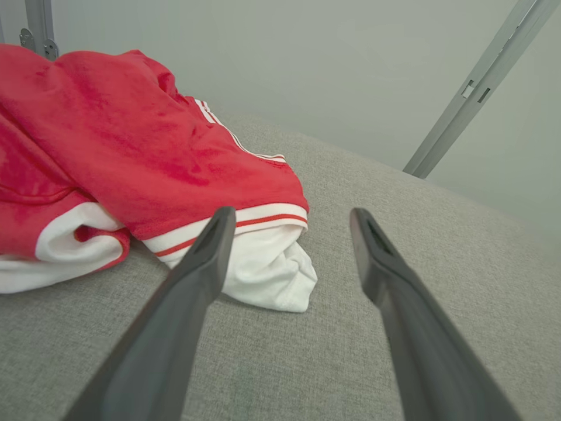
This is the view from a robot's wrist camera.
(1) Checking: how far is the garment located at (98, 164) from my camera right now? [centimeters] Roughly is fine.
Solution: Roughly 17 centimeters from the viewpoint.
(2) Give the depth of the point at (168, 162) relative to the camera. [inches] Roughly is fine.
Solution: About 8 inches from the camera.
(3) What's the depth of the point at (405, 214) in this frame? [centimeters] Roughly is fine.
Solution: 33 centimeters, roughly.
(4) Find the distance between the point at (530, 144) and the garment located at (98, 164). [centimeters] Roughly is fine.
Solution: Roughly 89 centimeters.
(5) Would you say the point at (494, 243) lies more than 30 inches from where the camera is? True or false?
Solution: False.
